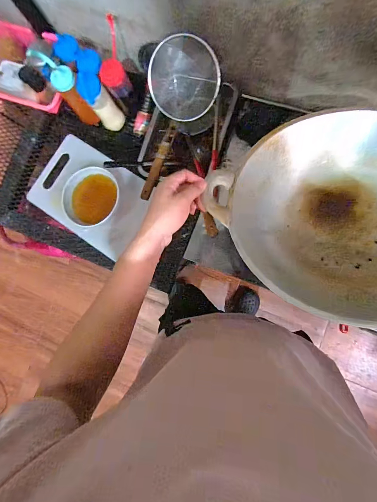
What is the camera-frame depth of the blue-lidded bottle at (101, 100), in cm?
72.3
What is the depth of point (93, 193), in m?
0.752
